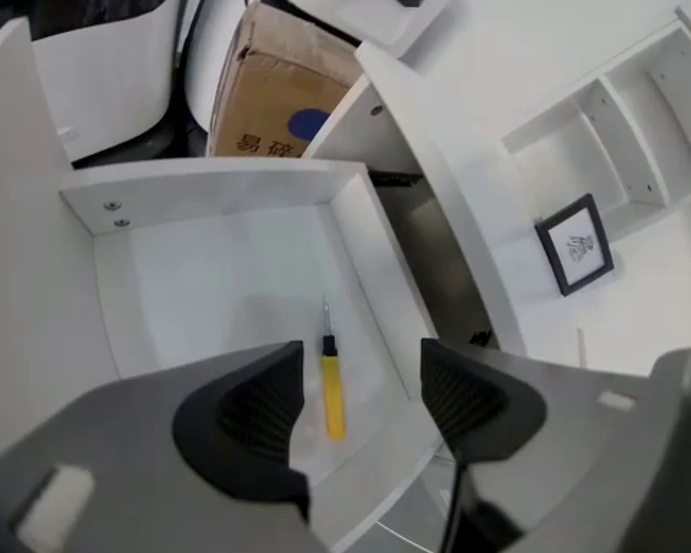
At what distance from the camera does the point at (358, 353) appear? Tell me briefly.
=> Along the camera's viewing axis, the point at (358, 353) is 27.0 cm out.
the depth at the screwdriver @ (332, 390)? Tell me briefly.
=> The screwdriver @ (332, 390) appears at a camera distance of 22.7 cm.
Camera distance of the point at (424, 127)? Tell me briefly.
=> Measured from the camera, the point at (424, 127) is 10.6 cm away.
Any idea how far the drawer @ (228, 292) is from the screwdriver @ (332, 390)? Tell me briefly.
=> The straight-line distance between the drawer @ (228, 292) and the screwdriver @ (332, 390) is 14.7 cm.
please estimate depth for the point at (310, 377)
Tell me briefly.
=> The camera sees the point at (310, 377) at a depth of 23.3 cm.
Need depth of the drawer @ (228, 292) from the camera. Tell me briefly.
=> From the viewpoint of this photo, the drawer @ (228, 292) is 21.1 cm away.
